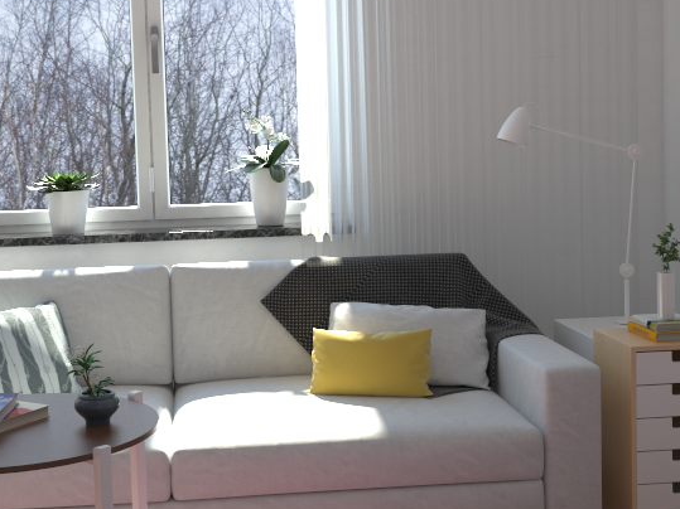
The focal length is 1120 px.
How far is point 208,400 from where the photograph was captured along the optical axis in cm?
349

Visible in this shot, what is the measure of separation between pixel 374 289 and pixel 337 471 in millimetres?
895

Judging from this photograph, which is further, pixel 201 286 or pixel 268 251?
pixel 268 251

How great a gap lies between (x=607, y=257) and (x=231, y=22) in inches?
66.9

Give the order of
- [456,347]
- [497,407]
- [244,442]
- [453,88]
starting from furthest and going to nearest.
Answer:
[453,88] → [456,347] → [497,407] → [244,442]

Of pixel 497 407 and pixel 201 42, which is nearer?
pixel 497 407

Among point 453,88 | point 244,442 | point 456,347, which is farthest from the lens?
point 453,88

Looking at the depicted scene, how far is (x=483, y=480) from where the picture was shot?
318cm

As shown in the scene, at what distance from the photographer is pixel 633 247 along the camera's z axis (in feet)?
14.0

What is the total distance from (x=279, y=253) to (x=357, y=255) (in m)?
0.29

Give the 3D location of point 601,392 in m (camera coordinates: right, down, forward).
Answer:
(0.80, 0.42, 3.48)

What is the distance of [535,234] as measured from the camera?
166 inches

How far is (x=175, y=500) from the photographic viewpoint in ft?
10.1

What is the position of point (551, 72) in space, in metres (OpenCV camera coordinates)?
(0.79, -0.68, 4.19)

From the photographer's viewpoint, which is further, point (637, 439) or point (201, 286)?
point (201, 286)

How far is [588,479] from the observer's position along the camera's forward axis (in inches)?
127

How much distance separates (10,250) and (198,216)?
0.73 metres

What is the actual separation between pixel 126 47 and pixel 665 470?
2475 millimetres

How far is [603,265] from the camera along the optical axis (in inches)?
168

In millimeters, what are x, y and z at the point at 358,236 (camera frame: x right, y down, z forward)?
(69, -68, 4132)

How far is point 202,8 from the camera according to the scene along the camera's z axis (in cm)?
430

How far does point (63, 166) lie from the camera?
4.29m

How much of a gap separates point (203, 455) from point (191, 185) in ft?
5.10
